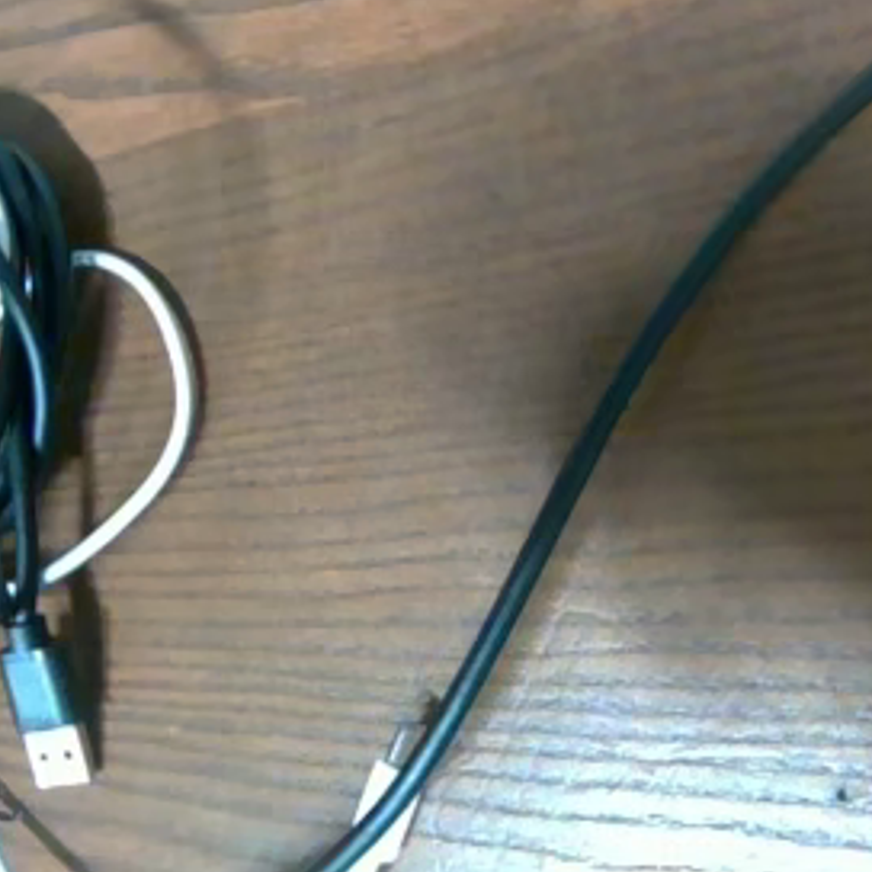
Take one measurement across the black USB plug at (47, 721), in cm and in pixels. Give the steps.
Actual size ≈ 3.3 cm
Endpoints: (21, 628), (66, 785)
Size in the image = √((66 - 21)² + (785 - 628)²) = 163 px
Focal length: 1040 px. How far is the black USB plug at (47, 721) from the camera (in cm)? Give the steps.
Depth = focal length · actual size / size in the image = 1040 · 3.3 / 163 = 21.1 cm
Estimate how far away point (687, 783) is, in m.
0.156
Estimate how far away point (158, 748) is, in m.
0.201
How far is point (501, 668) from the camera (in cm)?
17.2
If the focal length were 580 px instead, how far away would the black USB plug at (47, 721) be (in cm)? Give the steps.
Depth = focal length · actual size / size in the image = 580 · 3.3 / 163 = 11.7 cm
